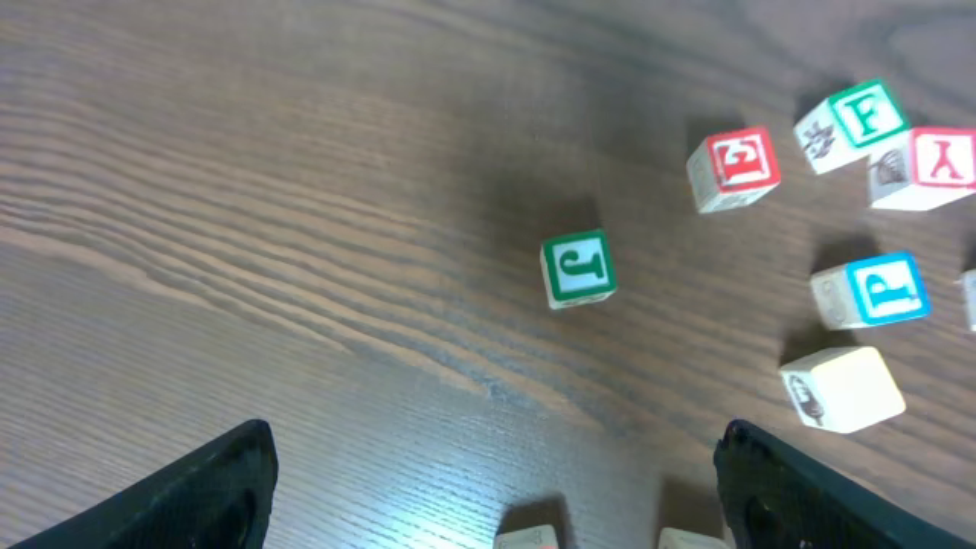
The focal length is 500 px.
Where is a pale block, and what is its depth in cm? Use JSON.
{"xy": [574, 256], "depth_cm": 23.3}
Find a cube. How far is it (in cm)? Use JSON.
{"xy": [734, 166], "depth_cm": 23.6}
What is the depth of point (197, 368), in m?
0.266
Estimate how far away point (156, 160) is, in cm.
28.9
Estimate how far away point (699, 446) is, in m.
0.243
